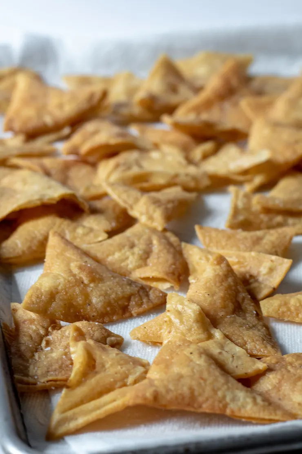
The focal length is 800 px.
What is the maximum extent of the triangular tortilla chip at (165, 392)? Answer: 8.7cm.
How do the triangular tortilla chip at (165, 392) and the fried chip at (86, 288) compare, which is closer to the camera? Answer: The triangular tortilla chip.
